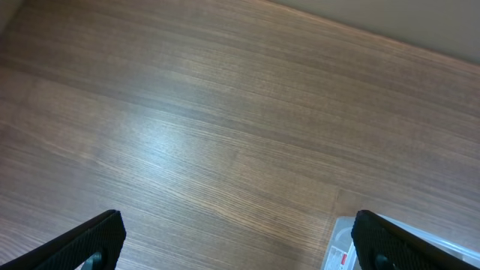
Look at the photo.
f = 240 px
pre-approach end effector alignment for the white label near column 337, row 255: right 13.9 cm / down 23.1 cm
